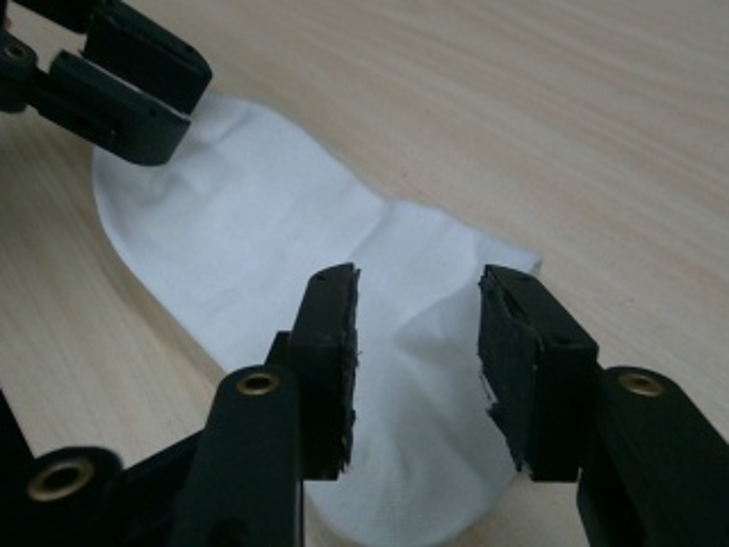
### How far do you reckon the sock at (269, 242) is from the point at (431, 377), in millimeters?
81

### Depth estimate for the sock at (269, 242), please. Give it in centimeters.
18

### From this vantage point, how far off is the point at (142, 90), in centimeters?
19

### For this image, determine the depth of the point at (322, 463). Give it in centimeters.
7

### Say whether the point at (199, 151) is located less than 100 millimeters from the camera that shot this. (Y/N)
N.

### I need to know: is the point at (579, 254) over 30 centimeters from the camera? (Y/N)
N.

